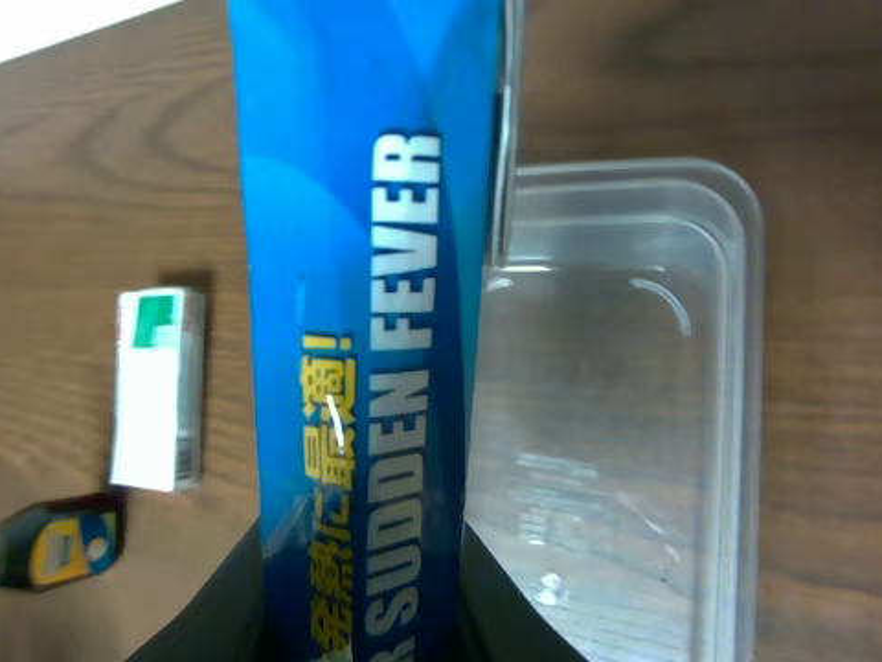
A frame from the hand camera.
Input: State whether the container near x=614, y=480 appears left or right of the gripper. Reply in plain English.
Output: For alignment with the container near x=614, y=480, the direction of travel is right.
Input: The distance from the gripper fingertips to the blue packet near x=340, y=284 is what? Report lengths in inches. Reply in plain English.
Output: The separation between the fingertips and the blue packet near x=340, y=284 measures 2.2 in.
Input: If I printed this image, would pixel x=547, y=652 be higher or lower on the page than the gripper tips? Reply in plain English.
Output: Pixel x=547, y=652 is lower in the image.
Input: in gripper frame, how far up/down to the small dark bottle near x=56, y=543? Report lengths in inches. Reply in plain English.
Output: The up/down move of the end effector in its own frame that lines it up with the small dark bottle near x=56, y=543 is 7.5 in down.
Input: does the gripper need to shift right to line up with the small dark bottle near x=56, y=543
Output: no
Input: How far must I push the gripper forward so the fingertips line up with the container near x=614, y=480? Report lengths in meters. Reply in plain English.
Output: The approach depth from the fingertips to the container near x=614, y=480 is about 0.137 m.
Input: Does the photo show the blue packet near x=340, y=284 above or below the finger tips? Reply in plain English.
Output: The blue packet near x=340, y=284 appears above the finger tips in the photo.
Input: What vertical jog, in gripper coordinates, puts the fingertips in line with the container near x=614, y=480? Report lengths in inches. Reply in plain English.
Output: In gripper coordinates, the vertical correction needed to align with the container near x=614, y=480 is 3.8 in down.
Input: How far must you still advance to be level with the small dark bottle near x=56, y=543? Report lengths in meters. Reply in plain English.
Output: The remaining forward travel before the fingers are even with the small dark bottle near x=56, y=543 is 0.192 m.
